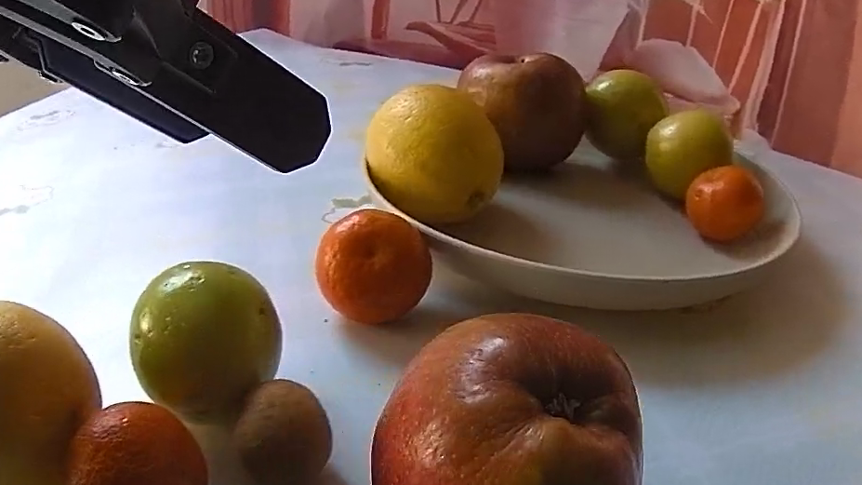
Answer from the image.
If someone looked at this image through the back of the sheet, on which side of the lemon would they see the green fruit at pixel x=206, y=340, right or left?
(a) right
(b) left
a
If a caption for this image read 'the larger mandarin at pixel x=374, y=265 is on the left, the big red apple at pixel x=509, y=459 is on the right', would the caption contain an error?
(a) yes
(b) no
b
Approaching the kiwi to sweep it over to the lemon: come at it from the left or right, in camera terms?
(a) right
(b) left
b
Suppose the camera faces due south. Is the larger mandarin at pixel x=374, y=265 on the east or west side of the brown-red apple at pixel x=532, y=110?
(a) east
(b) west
a
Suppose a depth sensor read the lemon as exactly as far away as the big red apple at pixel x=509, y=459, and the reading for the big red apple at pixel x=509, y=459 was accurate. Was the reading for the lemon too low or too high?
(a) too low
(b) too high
a
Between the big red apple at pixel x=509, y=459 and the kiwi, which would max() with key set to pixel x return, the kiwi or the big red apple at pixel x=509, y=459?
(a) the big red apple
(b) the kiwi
a
